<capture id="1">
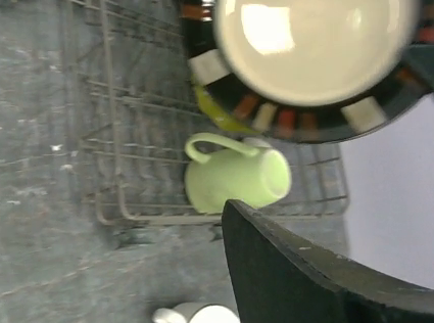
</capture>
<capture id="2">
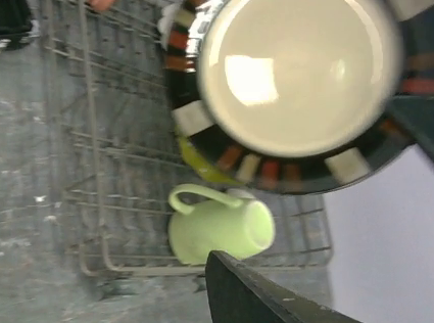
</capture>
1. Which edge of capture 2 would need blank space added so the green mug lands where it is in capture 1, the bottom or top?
bottom
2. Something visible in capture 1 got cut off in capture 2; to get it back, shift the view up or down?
down
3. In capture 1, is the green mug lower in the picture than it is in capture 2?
no
